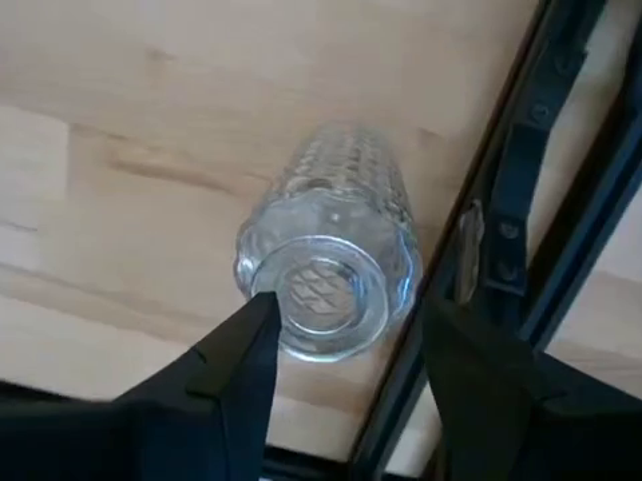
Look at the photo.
**Is the black frame rail at (516,229) in excess of 400 mm from the lens? Answer yes or no.**
No

**distance camera point (126,249)
I need it in millimetres.**
241 mm

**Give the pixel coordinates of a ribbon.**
I can't spot any ribbon.

